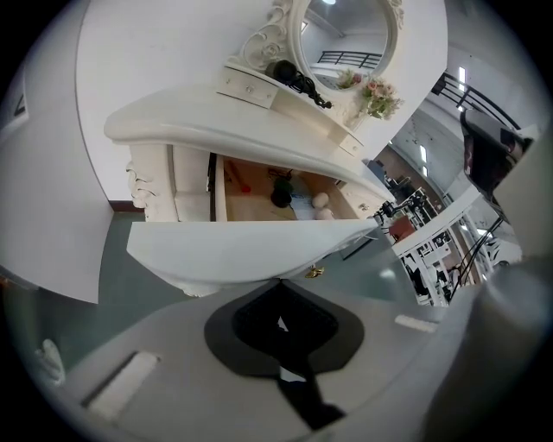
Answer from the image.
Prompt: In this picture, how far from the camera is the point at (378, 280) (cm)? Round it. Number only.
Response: 124

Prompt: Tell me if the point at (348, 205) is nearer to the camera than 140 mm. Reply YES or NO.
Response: NO.

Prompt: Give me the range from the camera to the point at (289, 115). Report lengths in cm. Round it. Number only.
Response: 46

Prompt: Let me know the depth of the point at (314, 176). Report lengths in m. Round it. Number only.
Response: 0.38

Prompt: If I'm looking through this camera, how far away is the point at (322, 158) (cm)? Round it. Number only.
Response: 23

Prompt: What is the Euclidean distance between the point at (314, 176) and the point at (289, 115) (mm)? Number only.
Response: 318

